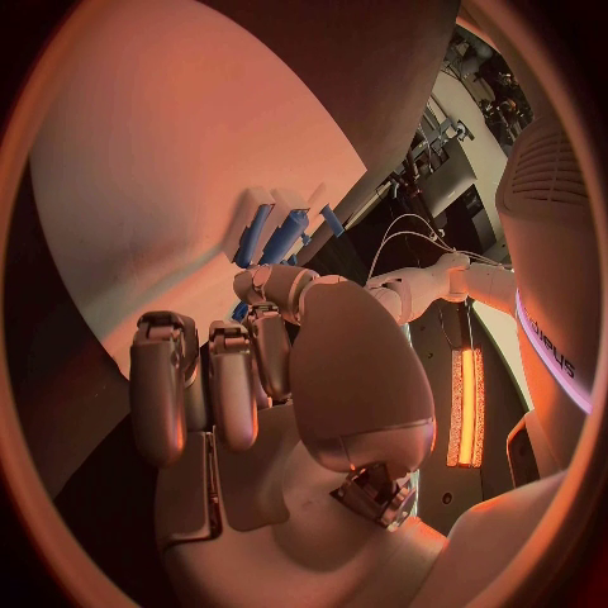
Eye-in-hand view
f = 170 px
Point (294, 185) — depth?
0.148 metres
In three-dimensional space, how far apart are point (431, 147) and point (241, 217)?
1.639 metres
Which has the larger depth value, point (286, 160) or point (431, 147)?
Point (431, 147)
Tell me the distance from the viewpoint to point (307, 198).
0.192 metres
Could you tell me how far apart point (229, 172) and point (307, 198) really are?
0.128 metres
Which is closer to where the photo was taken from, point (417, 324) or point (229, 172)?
Point (229, 172)
